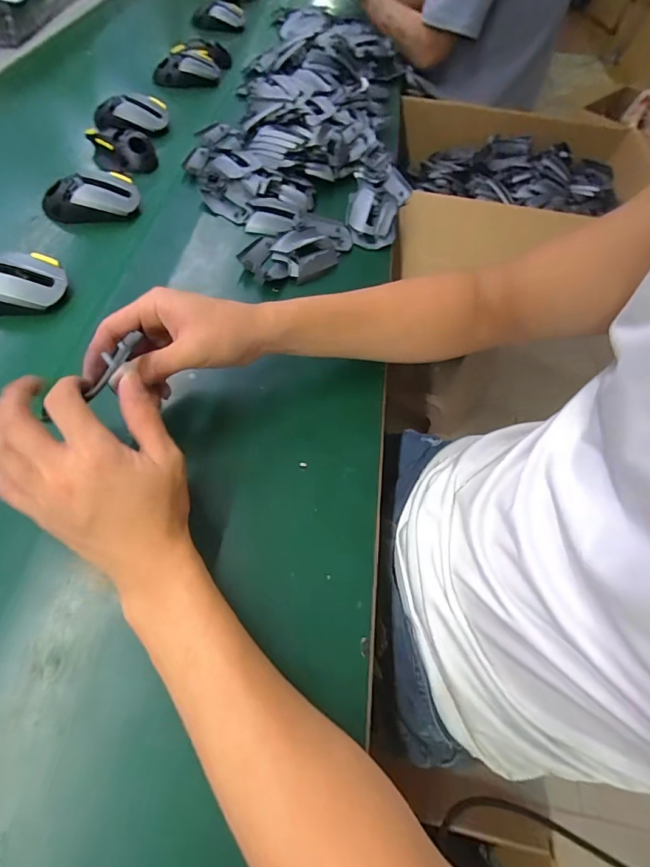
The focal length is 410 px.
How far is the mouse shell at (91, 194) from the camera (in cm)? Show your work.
Edge pixels: (41, 202), (140, 195)
Real span ~ 12.4 cm
Apparent span = sqrt((140 - 41)**2 + (202 - 195)**2) = 99 px
Distance from the camera = focal length * real span / apparent span = 410 * 12.4 / 99 = 51.4 cm
